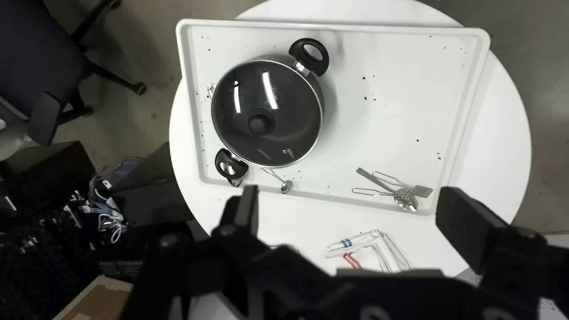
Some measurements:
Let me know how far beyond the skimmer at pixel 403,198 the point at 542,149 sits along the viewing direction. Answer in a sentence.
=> In this image, the point at 542,149 is behind the skimmer at pixel 403,198 by roughly 63.4 cm.
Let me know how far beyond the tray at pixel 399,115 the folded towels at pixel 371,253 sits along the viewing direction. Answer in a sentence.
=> In this image, the folded towels at pixel 371,253 is behind the tray at pixel 399,115 by roughly 20.8 cm.
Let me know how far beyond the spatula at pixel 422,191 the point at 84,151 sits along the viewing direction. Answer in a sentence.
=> In this image, the point at 84,151 is behind the spatula at pixel 422,191 by roughly 129.9 cm.
